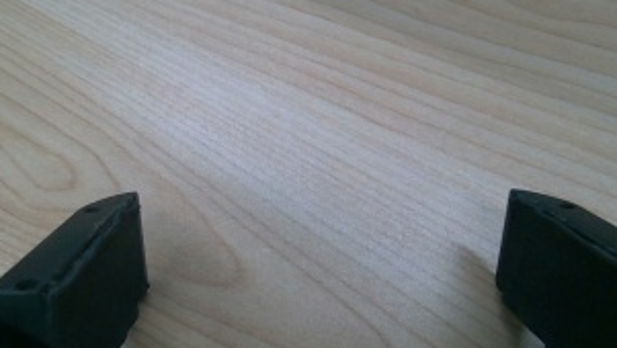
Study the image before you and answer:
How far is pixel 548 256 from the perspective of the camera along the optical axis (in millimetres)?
75

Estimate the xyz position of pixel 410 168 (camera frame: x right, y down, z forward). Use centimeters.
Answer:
(2.6, -0.1, 11.6)

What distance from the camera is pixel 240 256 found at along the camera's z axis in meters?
0.102

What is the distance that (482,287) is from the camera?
102 millimetres

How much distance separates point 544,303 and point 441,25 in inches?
3.76

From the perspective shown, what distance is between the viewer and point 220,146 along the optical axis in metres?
0.117

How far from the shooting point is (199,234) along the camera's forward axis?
0.342 feet

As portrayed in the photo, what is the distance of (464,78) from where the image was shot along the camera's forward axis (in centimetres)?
13.3

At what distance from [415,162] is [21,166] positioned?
0.334 feet

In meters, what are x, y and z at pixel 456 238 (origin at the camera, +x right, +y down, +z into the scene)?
(0.035, 0.015, 0.107)

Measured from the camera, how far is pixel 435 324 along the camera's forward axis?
0.097 meters

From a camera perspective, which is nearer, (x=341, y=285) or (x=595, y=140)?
(x=341, y=285)

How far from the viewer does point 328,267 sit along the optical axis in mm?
102

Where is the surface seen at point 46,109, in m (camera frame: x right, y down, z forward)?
(-0.073, -0.018, 0.120)

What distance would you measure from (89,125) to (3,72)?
0.116 feet

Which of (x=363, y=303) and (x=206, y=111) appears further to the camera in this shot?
(x=206, y=111)

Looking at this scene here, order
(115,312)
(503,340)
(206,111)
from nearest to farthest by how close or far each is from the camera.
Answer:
1. (115,312)
2. (503,340)
3. (206,111)

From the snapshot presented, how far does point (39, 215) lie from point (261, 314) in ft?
0.194

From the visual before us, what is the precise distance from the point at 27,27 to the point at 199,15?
0.054 meters

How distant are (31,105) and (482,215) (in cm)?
12.4

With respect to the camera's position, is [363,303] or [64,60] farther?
[64,60]

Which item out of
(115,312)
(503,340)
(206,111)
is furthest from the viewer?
(206,111)

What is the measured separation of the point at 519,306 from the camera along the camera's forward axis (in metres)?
0.091
